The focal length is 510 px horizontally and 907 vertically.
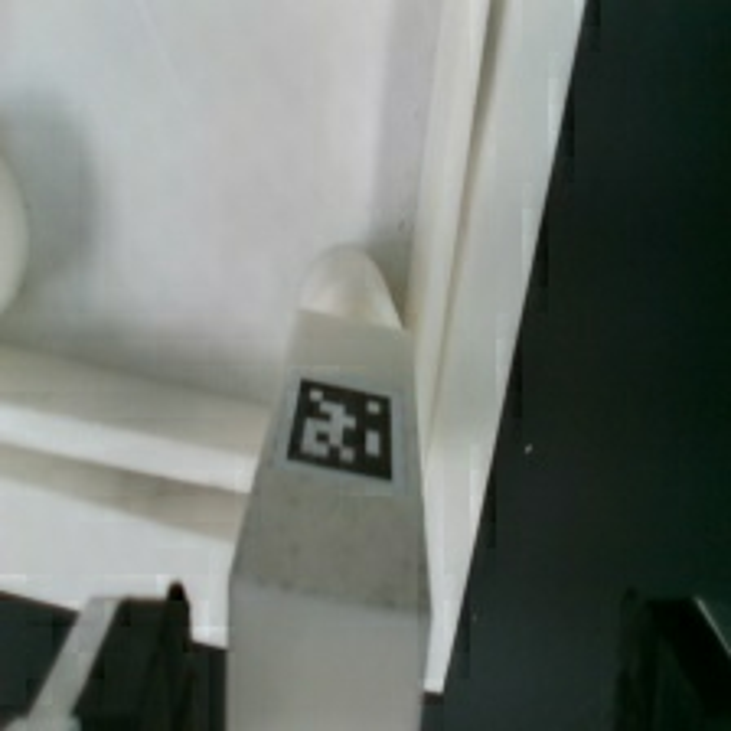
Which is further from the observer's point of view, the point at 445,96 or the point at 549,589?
the point at 549,589

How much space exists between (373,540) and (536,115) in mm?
95

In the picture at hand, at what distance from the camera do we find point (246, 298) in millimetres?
169

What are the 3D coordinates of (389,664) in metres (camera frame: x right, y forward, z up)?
(0.003, 0.078, -0.026)

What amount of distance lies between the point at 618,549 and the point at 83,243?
0.207m

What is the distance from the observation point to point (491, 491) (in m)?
0.198

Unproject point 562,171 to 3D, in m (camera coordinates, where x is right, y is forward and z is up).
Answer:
(0.067, 0.180, 0.037)

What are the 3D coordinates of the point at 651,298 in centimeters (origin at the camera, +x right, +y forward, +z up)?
(10.5, 19.5, 1.3)

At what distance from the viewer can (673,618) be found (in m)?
0.078

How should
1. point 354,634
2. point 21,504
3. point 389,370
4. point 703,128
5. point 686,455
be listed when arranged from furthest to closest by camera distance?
point 686,455
point 703,128
point 21,504
point 389,370
point 354,634

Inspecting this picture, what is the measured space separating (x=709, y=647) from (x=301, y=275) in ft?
0.415

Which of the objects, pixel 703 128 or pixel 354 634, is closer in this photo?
pixel 354 634

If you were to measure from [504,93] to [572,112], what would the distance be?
4.6cm

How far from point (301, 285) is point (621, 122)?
0.379 feet

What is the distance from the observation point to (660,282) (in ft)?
0.637

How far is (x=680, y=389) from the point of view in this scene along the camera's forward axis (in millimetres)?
204

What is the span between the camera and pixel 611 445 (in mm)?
203

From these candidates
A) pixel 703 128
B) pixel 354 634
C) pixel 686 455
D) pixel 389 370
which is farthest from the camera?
pixel 686 455

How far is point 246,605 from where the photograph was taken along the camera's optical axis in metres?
0.076

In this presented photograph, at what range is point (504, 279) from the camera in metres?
0.154

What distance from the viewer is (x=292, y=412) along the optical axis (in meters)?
0.106

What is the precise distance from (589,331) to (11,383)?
7.46 inches
